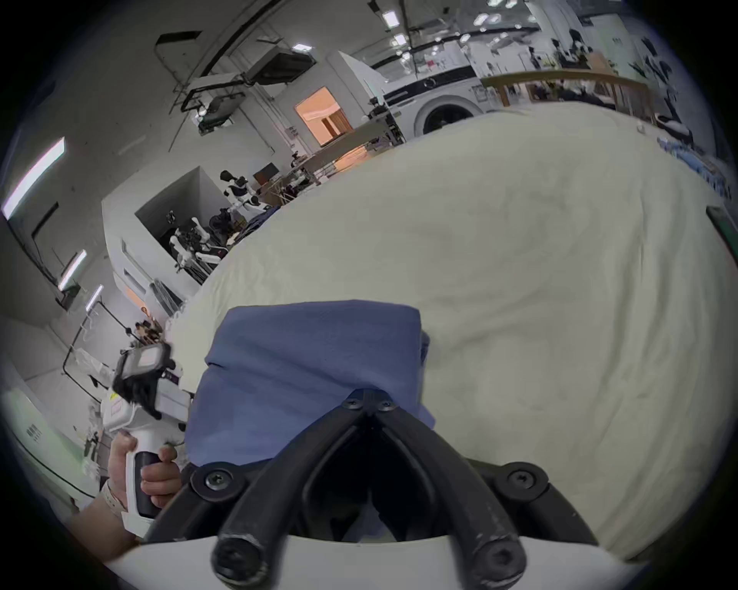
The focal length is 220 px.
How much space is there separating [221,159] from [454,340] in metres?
6.049

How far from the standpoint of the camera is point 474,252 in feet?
0.565

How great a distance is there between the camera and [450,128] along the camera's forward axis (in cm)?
59.3

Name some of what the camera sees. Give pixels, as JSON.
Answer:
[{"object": "shirt", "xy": [311, 360]}]

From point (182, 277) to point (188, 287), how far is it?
0.770 feet

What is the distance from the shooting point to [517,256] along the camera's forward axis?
0.474ft

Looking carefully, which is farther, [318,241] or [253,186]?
[253,186]

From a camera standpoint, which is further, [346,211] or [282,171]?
[282,171]

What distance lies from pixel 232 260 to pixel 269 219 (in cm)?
31.3

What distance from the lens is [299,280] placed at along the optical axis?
0.308 meters

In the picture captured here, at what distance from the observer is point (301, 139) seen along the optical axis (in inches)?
200.15

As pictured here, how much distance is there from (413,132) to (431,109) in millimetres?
190

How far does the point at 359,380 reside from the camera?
15.6 cm

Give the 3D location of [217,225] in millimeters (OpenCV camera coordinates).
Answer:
(-3315, -1537, 3897)

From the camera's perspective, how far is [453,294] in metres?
0.156

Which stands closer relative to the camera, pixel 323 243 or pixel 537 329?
pixel 537 329

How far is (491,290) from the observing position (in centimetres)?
14.0

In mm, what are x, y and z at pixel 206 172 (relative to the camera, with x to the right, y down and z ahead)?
(-3651, -2763, 3491)
